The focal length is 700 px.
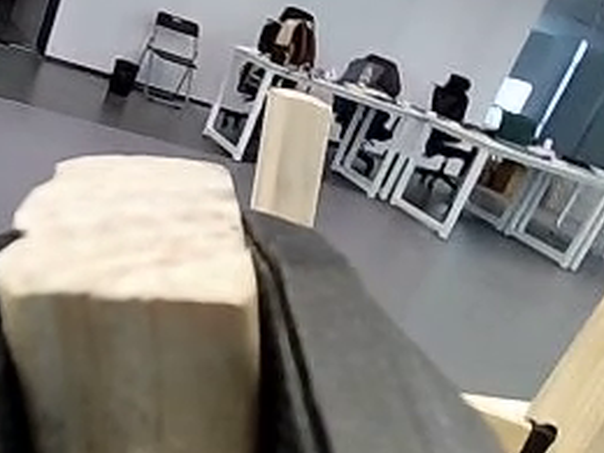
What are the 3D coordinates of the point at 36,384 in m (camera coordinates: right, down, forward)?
(-0.026, 0.015, 0.065)

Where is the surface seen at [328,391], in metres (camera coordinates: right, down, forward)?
(0.002, 0.013, 0.057)

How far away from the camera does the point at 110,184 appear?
0.085 meters

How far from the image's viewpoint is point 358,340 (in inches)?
2.48

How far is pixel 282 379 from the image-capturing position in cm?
6.3

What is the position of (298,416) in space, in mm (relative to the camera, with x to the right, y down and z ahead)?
(0, 15, 58)

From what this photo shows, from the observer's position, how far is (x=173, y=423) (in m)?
0.068

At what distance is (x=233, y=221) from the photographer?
78 mm

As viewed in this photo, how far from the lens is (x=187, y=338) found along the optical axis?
65 millimetres

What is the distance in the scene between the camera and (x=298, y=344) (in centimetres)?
6.2

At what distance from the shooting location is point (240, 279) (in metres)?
0.067

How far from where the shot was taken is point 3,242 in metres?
0.076
